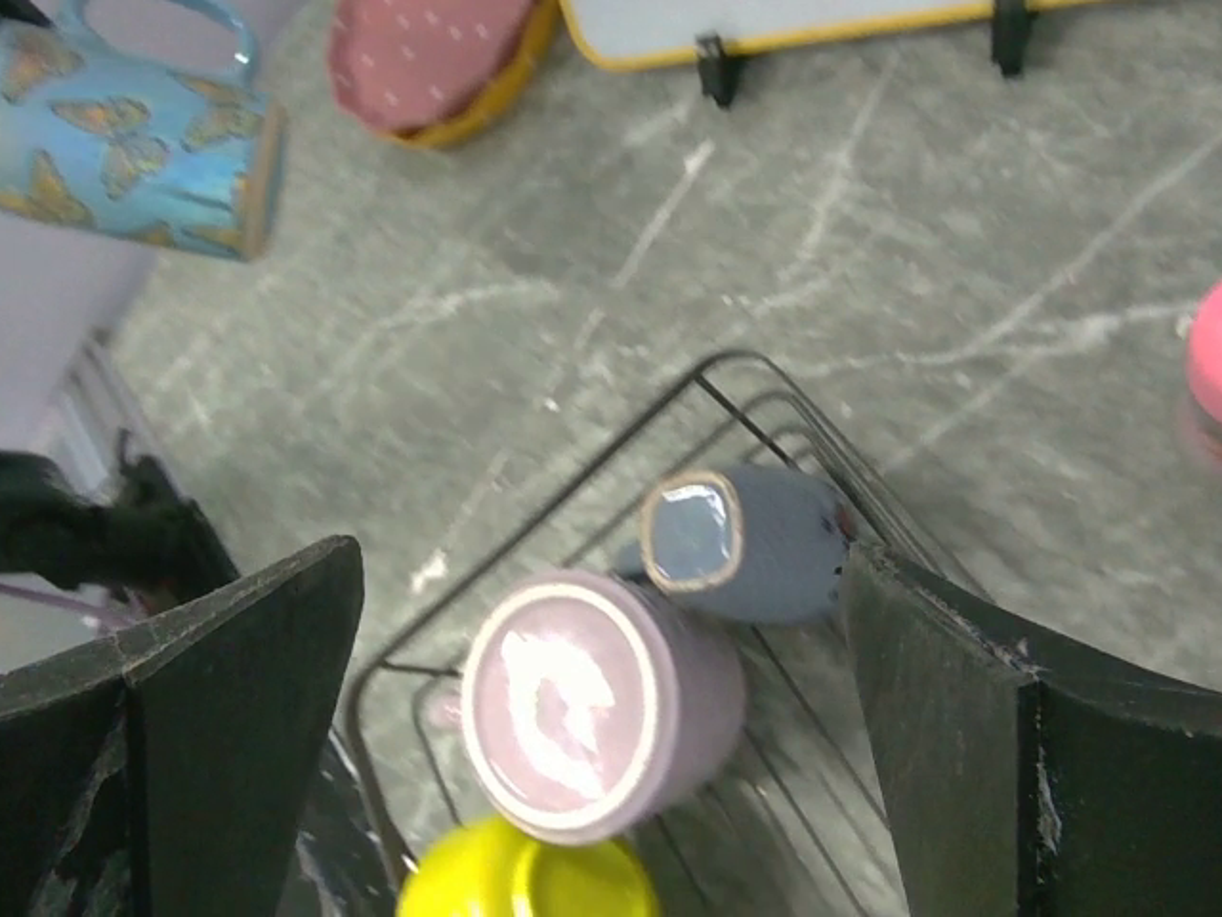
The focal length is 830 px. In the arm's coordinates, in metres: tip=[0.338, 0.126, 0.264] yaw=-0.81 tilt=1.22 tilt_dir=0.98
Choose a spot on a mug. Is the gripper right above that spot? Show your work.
Mug: pixel (602, 686)
Going straight down, the gripper lands at: (926, 639)
Gap right in the image ≈ -0.095 m
Gap up in the image ≈ -0.020 m
Image right, in the arm's axes = (cos(yaw), sin(yaw)) = (cos(-0.81), sin(-0.81)) = (0.689, -0.724)
Image up, in the arm's axes = (-sin(yaw), cos(yaw)) = (0.724, 0.689)
Move = gap right × image right + gap up × image up = -0.095 × (0.689, -0.724) + (-0.020) × (0.724, 0.689) = (-0.080, 0.055) m
New position = tip + move = (0.338, 0.126) + (-0.080, 0.055) = (0.258, 0.181) m
Distance to move = √((-0.080)² + 0.055²) = 0.097 m
Lined up (within 0.02 m)? 0.097 ≥ 0.02, so no
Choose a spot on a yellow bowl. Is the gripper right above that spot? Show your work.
Yellow bowl: pixel (495, 874)
Going straight down, the gripper lands at: (926, 639)
Gap right in the image ≈ -0.142 m
Gap up in the image ≈ -0.088 m
Image right, in the arm's axes = (cos(yaw), sin(yaw)) = (cos(-0.81), sin(-0.81)) = (0.689, -0.724)
Image up, in the arm's axes = (-sin(yaw), cos(yaw)) = (0.724, 0.689)
Move = gap right × image right + gap up × image up = -0.142 × (0.689, -0.724) + (-0.088) × (0.724, 0.689) = (-0.162, 0.042) m
New position = tip + move = (0.338, 0.126) + (-0.162, 0.042) = (0.176, 0.168) m
Distance to move = √((-0.162)² + 0.042²) = 0.167 m
Lined up (within 0.02 m)? 0.167 ≥ 0.02, so no
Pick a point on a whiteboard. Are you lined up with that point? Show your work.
Whiteboard: pixel (653, 42)
Going straight down, the gripper lands at: (926, 639)
Gap right in the image ≈ -0.107 m
Gap up in the image ≈ 0.333 m
Image right, in the arm's axes = (cos(yaw), sin(yaw)) = (cos(-0.81), sin(-0.81)) = (0.689, -0.724)
Image up, in the arm's axes = (-sin(yaw), cos(yaw)) = (0.724, 0.689)
Move = gap right × image right + gap up × image up = -0.107 × (0.689, -0.724) + 0.333 × (0.724, 0.689) = (0.167, 0.307) m
New position = tip + move = (0.338, 0.126) + (0.167, 0.307) = (0.505, 0.433) m
Distance to move = √(0.167² + 0.307²) = 0.349 m
Lined up (within 0.02 m)? 0.349 ≥ 0.02, so no
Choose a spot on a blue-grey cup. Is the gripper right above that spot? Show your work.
Blue-grey cup: pixel (130, 148)
Going straight down, the gripper lands at: (926, 639)
Gap right in the image ≈ -0.270 m
Gap up in the image ≈ 0.210 m
Image right, in the arm's axes = (cos(yaw), sin(yaw)) = (cos(-0.81), sin(-0.81)) = (0.689, -0.724)
Image up, in the arm's axes = (-sin(yaw), cos(yaw)) = (0.724, 0.689)
Move = gap right × image right + gap up × image up = -0.270 × (0.689, -0.724) + 0.210 × (0.724, 0.689) = (-0.034, 0.340) m
New position = tip + move = (0.338, 0.126) + (-0.034, 0.340) = (0.304, 0.466) m
Distance to move = √((-0.034)² + 0.340²) = 0.342 m
Lined up (within 0.02 m)? 0.342 ≥ 0.02, so no
